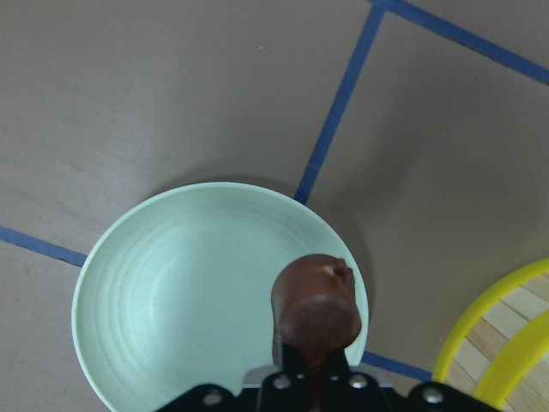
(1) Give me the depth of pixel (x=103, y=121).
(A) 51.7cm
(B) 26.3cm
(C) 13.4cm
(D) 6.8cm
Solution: (B)
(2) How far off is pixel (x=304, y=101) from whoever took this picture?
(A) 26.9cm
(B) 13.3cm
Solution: (A)
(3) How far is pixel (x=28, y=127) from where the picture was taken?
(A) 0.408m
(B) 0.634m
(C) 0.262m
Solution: (C)
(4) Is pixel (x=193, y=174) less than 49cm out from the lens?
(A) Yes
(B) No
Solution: (A)
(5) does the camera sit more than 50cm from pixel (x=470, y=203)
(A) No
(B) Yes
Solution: (A)
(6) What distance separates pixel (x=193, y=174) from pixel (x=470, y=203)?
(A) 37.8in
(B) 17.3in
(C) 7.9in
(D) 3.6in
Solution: (C)
